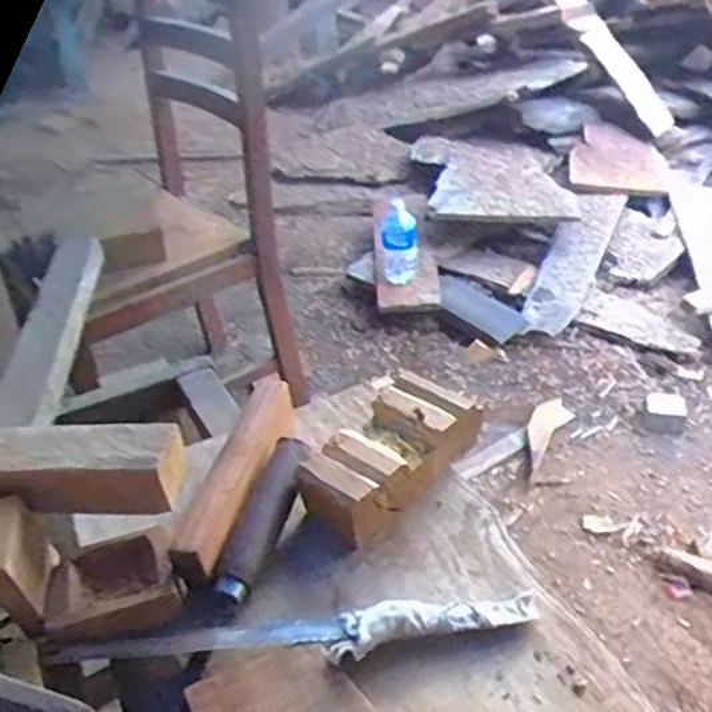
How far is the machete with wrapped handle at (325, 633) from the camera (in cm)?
45.8
